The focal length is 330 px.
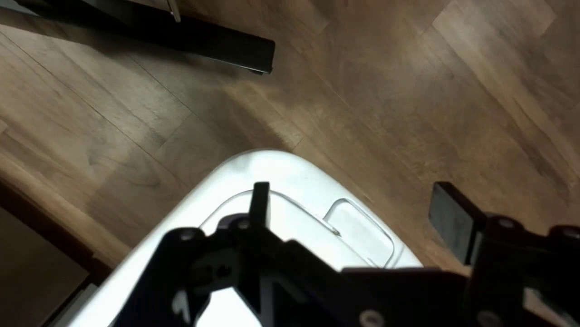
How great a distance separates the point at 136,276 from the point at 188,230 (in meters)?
0.225

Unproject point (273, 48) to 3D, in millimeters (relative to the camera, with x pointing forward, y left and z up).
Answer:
(814, 46, 285)

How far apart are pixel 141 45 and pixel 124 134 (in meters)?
0.222

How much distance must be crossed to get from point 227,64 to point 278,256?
832 mm

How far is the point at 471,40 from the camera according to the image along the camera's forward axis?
991 mm

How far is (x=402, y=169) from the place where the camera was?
3.223 feet

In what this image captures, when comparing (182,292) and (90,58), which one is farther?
(90,58)

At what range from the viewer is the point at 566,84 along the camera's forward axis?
106.8 centimetres

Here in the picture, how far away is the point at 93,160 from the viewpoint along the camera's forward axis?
807 millimetres

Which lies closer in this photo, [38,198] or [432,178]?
[38,198]

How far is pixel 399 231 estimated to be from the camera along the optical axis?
0.998 m

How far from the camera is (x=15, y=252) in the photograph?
60.6cm

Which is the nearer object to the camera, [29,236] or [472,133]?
[29,236]

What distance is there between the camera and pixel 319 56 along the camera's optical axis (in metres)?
0.904

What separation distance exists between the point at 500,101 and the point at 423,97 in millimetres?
261

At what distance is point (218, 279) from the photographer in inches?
4.50

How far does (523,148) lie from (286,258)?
121.8 centimetres

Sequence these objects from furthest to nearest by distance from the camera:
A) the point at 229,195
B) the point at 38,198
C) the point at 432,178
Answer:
1. the point at 432,178
2. the point at 38,198
3. the point at 229,195

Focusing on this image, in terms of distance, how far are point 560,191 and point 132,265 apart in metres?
1.308

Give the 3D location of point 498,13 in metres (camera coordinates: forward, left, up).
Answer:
(1.001, -0.621, 0.453)

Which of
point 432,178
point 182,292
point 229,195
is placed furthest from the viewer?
point 432,178

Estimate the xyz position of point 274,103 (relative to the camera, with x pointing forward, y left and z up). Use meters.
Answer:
(0.892, 0.047, 0.164)

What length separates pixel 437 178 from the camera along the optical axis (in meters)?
1.008
